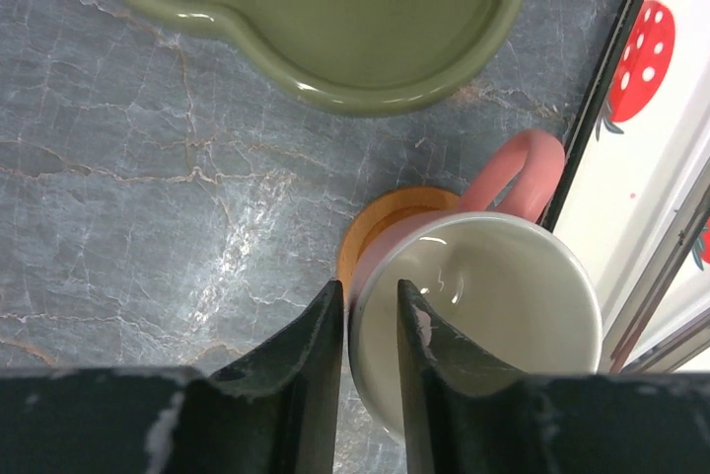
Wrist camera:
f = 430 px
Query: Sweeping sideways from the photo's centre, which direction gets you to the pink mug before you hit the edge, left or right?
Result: Right
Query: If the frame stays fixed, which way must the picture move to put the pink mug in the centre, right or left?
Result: Left
